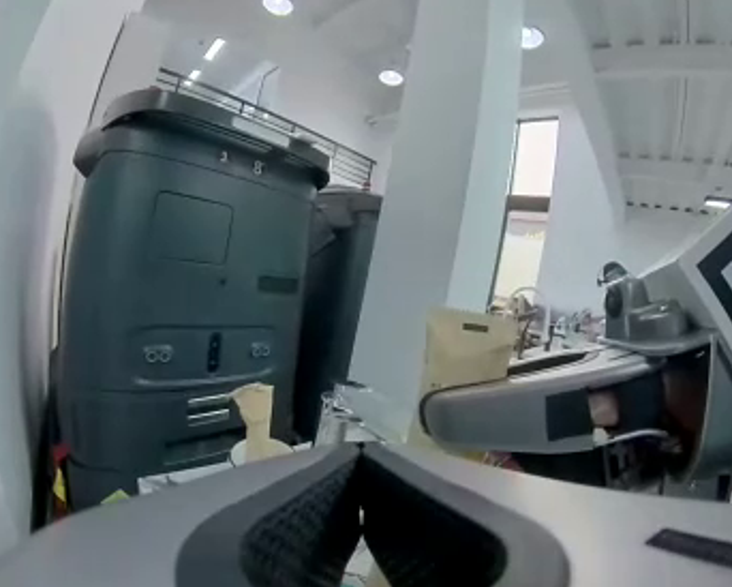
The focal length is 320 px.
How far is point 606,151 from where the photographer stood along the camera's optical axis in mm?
2568

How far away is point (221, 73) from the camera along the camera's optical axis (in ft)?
14.996

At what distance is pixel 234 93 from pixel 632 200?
21.760 ft

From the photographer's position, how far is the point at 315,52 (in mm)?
5084

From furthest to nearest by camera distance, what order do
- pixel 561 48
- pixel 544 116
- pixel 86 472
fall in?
1. pixel 544 116
2. pixel 561 48
3. pixel 86 472

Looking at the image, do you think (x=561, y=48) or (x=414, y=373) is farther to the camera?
(x=561, y=48)

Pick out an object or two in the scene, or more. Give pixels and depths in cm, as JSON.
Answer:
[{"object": "cup", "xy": [257, 420], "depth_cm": 26.9}]

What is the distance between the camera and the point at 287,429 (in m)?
0.874

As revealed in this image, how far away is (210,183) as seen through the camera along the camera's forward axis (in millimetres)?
567

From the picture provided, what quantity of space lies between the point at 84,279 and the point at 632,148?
14.099 ft

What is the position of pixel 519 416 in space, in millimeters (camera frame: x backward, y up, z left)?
(-126, -52, -65)

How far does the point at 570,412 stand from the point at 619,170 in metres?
4.257

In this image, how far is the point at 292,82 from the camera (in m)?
5.037

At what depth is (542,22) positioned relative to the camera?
4.490 ft

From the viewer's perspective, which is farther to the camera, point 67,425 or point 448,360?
point 67,425

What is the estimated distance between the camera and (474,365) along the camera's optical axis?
0.159 meters

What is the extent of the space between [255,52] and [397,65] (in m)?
2.595

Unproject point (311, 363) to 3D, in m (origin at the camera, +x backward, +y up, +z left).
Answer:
(-1.138, -0.251, 0.195)
